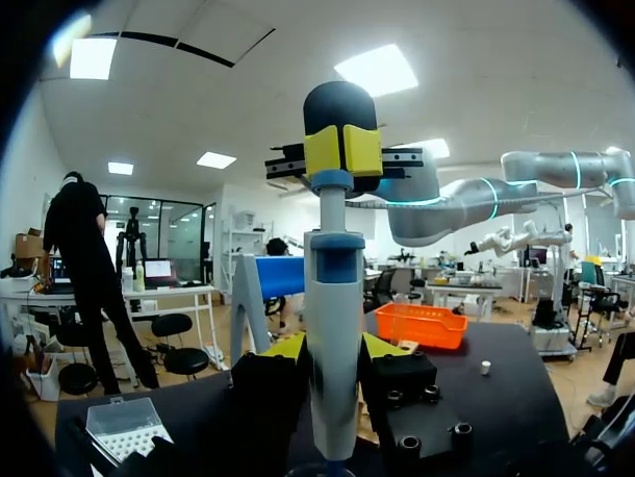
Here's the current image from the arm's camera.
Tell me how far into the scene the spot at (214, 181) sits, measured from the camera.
4.551m.
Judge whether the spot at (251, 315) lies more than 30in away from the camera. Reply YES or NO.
NO
